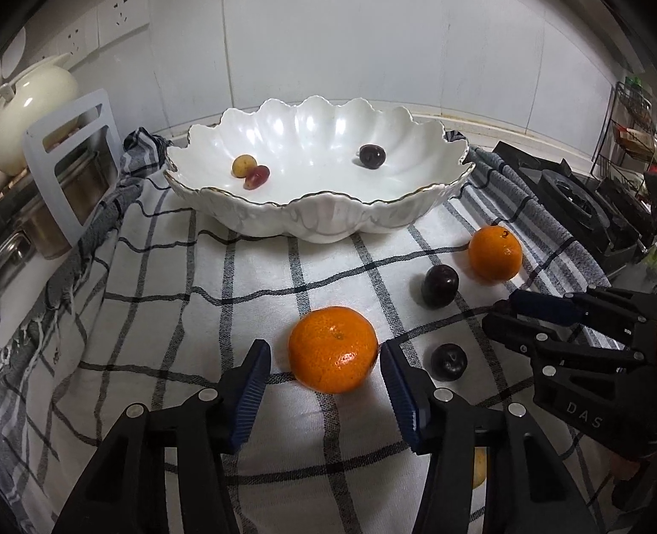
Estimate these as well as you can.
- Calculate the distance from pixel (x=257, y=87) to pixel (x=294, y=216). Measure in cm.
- Close to 28.9 cm.
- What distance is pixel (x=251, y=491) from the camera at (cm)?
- Its depth is about 8.7 cm.
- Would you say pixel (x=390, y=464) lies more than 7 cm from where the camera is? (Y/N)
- Y
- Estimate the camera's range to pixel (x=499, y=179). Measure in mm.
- 235 mm, roughly.
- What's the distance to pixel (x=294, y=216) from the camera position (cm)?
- Roughly 14.0 cm.
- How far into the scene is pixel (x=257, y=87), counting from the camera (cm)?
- About 29.8 cm.
